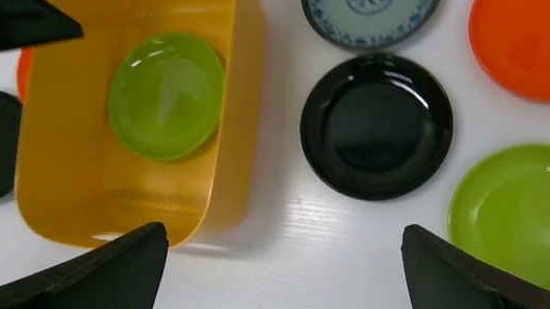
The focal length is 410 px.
**Question:** Give the depth of the yellow bin relative to the camera.
**Answer:** 45.8 cm

**Question:** For my lab report, what is the width of the black plate at pixel <376, 120>?
**Answer:** 14.7 cm

